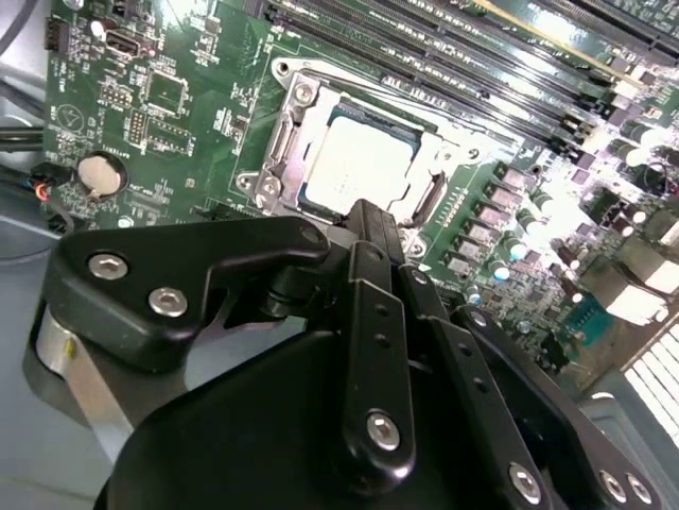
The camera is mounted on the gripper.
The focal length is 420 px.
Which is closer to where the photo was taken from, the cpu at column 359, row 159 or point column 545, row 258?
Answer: the cpu at column 359, row 159
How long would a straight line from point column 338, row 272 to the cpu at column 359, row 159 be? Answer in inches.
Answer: Estimated: 3.5 inches.
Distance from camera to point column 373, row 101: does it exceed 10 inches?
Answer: nope
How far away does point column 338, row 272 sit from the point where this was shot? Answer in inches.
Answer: Point column 338, row 272 sits about 4.6 inches away.
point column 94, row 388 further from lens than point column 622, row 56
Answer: nope
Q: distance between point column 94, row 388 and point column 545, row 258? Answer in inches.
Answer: I'd say 8.6 inches.
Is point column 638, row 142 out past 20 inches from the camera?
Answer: nope
